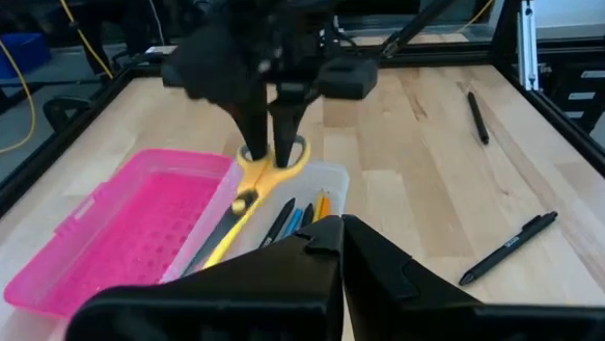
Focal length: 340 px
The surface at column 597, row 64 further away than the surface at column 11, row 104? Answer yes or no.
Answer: No
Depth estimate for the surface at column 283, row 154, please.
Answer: 29.8 cm
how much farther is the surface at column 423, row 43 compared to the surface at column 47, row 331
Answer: 42.8 cm
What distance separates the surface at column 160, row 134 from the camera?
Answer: 51.4 cm
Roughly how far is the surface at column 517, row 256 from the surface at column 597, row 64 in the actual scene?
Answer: 53.1 cm
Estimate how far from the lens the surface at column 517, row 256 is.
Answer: 31.9 cm
